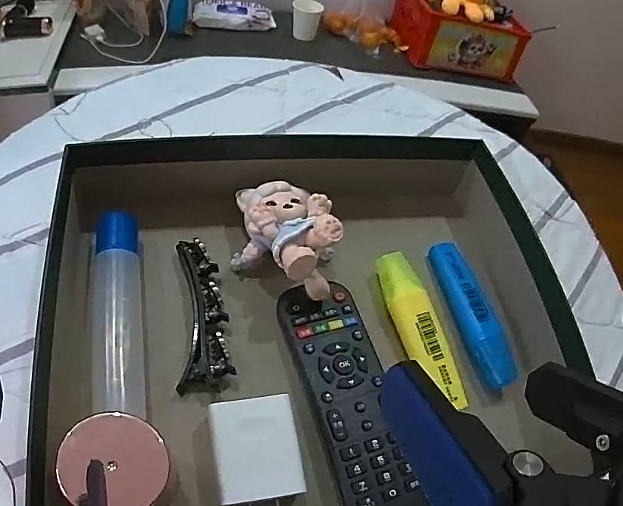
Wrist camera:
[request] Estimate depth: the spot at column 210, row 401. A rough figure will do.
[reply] Roughly 9 inches
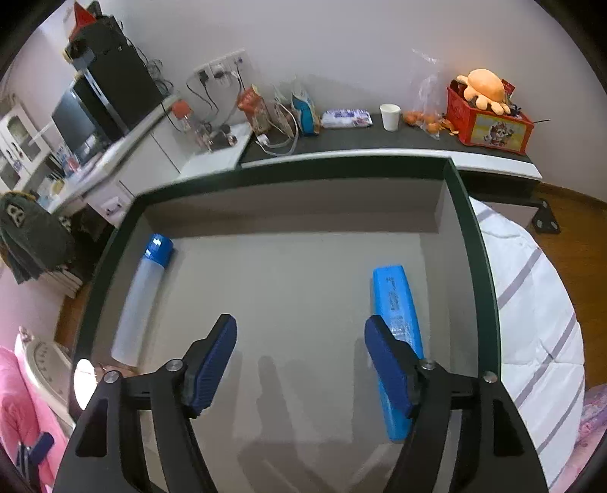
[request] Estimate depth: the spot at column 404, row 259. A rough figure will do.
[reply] Roughly 6 inches
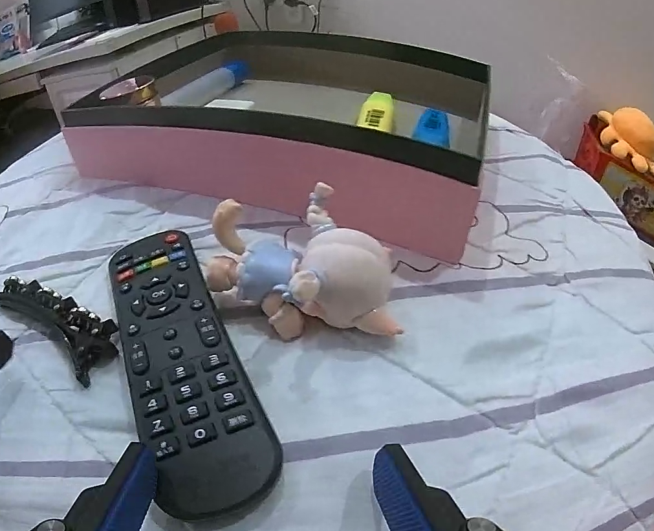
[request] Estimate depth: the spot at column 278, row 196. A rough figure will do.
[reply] Roughly 9 inches
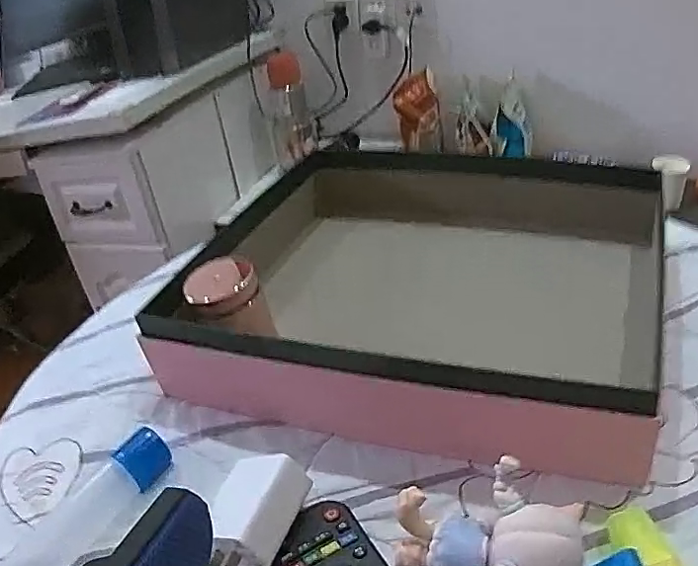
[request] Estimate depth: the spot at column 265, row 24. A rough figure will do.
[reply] Roughly 53 inches
